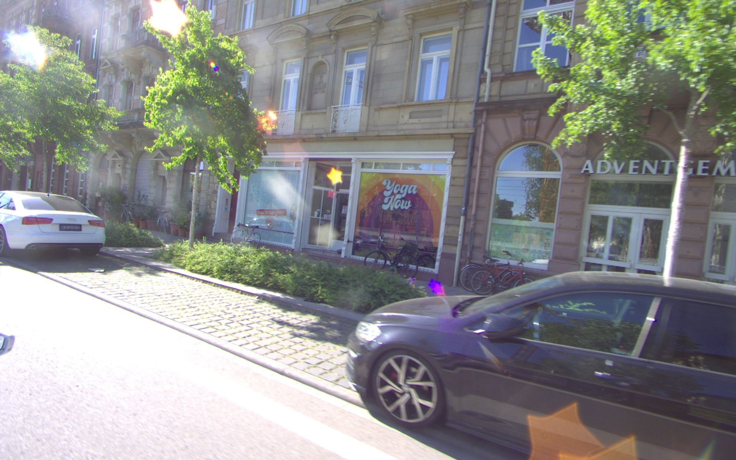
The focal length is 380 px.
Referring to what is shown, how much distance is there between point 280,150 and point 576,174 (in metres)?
10.4

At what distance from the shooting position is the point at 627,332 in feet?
12.0

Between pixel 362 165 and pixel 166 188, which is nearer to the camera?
pixel 362 165

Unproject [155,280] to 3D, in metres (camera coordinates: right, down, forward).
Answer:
(-4.33, 0.79, 7.66)

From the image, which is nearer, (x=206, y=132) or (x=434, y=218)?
(x=206, y=132)

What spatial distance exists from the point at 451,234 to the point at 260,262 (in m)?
5.53

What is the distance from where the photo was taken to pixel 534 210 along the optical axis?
15.2m

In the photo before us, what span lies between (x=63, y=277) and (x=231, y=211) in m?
10.4

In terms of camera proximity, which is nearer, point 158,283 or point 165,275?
point 158,283

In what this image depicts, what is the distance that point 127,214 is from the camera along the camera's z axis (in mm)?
19619

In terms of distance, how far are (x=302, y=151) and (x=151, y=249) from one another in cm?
601

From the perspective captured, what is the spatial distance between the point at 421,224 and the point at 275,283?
572 cm

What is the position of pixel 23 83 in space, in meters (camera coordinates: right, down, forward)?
(-12.67, -5.51, 13.85)

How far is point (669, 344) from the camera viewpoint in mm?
2391

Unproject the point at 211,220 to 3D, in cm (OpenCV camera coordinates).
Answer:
(-705, -87, 1685)

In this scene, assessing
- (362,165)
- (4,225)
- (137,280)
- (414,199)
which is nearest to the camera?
(137,280)

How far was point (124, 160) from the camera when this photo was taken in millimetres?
20780

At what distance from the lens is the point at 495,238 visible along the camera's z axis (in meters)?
10.8

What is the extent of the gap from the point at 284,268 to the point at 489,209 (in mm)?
5941

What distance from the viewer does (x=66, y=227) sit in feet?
28.2

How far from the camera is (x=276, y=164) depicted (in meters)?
15.3

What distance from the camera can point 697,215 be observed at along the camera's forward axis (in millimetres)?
8079

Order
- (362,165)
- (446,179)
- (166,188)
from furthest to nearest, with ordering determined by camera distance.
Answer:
(166,188) → (362,165) → (446,179)
